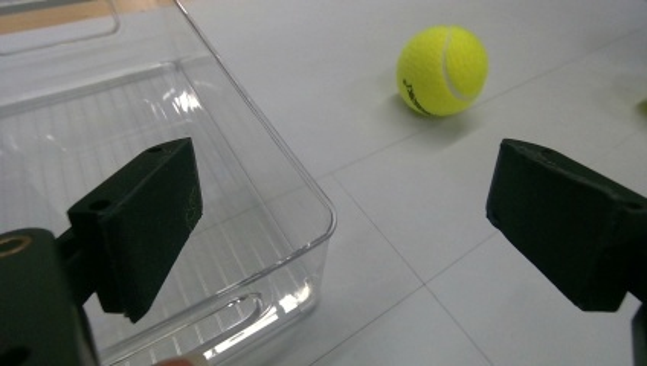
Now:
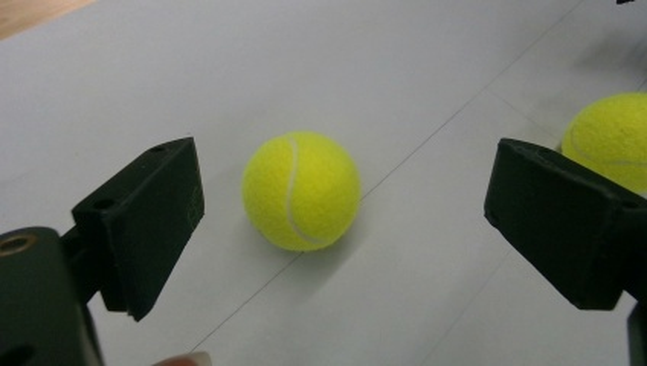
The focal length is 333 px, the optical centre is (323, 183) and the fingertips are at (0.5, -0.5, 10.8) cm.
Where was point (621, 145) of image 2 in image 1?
out of view
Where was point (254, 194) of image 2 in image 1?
[412, 63]
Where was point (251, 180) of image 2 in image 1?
[407, 57]
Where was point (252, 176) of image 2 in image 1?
[408, 54]
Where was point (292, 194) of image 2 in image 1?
[445, 60]
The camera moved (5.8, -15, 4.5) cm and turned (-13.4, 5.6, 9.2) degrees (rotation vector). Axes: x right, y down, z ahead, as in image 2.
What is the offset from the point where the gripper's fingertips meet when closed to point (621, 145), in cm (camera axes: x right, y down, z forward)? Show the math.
Match in image 1: out of view, so can't triangulate
Estimated depth ≈ 19.8 cm
Right of the camera ≈ 18.0 cm
Down from the camera ≈ -2.3 cm
Offset = (right, down, depth) - fingertips = (18.0, -2.3, 19.8) - (0.5, -0.5, 10.8) = (17.5, -1.8, 9.0) cm
Is that point where the fingertips would close? no
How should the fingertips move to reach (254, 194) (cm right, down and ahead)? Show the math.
Match in image 1: (412, 63)
Lens distortion: small
Without the rotation = (412, 63) rotated by (13.4, -5.6, -9.2) degrees = (358, -43)
Shift in y = -43 - 194 = -237 px
Pixels from centre = -43 - 183 = -226 px
Depth = (focal length * move down - pixels from centre * move ahead) / shift = (333 * (-15) - (-226) * 4.5) / (-237) = (-4995 - (-1017)) / (-237) = -3978 / (-237) = 16.8 cm
Right of the camera = (x - centre x) * depth / focal length = (254 - 323) * 16.8 / 333 = -3.5 cm
Down from the camera = (y - centre y) * depth / focal length = (194 - 183) * 16.8 / 333 = 0.6 cm
Offset = (right, down, depth) - fingertips = (-3.5, 0.6, 16.8) - (0.5, -0.5, 10.8) = (-4.0, 1.1, 6.0) cm
Is that point where the fingertips would close? no
